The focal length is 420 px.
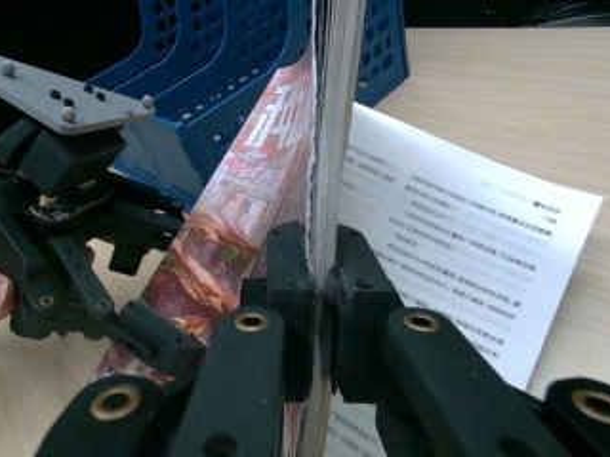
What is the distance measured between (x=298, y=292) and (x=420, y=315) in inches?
0.87

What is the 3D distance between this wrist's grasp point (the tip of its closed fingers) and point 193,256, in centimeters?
10.2

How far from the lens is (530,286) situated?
21.4 centimetres

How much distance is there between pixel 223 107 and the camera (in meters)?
0.29

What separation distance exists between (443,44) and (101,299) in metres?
0.46

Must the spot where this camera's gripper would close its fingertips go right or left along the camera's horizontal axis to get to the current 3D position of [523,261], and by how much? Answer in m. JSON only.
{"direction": "right", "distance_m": 0.110}

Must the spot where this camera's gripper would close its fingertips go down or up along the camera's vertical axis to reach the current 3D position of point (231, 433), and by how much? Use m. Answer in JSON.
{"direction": "down", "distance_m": 0.017}

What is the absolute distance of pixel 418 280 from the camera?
21.8 centimetres

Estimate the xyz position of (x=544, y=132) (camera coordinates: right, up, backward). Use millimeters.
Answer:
(177, 72, -321)

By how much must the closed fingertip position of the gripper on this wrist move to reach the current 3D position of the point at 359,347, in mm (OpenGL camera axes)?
(10, -16, 34)

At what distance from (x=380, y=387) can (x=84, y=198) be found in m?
0.19

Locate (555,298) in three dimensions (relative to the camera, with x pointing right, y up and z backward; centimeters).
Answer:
(12.1, -3.4, -21.0)

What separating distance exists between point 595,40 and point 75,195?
18.07 inches

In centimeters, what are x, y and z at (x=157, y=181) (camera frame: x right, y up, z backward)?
(-14.2, 4.5, -38.9)

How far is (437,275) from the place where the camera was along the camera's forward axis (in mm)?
219

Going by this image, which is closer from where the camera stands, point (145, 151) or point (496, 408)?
point (496, 408)

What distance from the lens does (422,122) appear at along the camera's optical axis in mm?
370

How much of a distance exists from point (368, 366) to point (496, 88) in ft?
1.22

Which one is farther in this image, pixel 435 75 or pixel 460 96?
pixel 435 75

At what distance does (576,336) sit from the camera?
205 millimetres

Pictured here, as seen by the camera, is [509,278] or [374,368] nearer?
[374,368]

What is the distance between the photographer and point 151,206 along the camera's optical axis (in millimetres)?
240

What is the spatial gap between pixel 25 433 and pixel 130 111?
0.20 m

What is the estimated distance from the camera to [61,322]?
0.17 meters

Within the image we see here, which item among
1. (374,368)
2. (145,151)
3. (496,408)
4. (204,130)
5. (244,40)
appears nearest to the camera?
(496,408)

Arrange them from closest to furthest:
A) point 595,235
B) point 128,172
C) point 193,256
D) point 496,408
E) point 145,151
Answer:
1. point 496,408
2. point 193,256
3. point 595,235
4. point 145,151
5. point 128,172

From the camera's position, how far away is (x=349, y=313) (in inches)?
3.06
